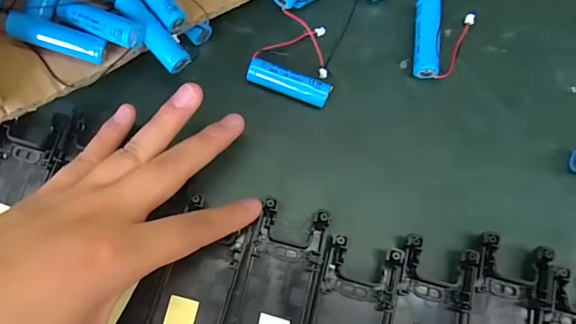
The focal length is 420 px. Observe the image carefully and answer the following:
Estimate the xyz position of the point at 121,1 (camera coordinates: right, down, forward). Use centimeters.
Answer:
(-9.0, -8.7, 22.2)

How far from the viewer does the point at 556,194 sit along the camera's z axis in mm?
259

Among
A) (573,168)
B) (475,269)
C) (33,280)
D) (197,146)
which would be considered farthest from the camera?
(573,168)

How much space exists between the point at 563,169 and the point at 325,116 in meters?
0.141

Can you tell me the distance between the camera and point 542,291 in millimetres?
234

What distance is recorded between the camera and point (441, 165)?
25.5cm

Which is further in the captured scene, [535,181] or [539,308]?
[535,181]

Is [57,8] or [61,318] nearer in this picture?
[61,318]

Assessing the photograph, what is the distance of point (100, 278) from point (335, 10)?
208mm

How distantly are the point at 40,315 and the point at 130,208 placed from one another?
0.176 ft

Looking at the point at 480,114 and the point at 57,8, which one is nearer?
the point at 57,8

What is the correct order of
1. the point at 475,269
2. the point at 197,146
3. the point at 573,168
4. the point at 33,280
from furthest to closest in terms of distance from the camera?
the point at 573,168
the point at 475,269
the point at 197,146
the point at 33,280

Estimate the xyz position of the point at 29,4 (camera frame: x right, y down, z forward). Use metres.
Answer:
(-0.139, -0.084, 0.215)

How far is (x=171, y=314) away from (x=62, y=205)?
83 millimetres

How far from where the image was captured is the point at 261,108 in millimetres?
256

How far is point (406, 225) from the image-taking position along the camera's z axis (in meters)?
0.240

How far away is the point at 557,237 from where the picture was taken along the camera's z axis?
254mm

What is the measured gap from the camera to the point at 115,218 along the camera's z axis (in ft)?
0.571

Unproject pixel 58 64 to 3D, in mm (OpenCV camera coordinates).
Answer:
(-126, -53, 221)

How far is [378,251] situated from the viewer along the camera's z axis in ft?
0.774

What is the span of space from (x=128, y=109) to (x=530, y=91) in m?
0.239

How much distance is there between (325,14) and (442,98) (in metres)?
0.089

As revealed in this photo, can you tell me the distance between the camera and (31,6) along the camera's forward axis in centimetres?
21.6
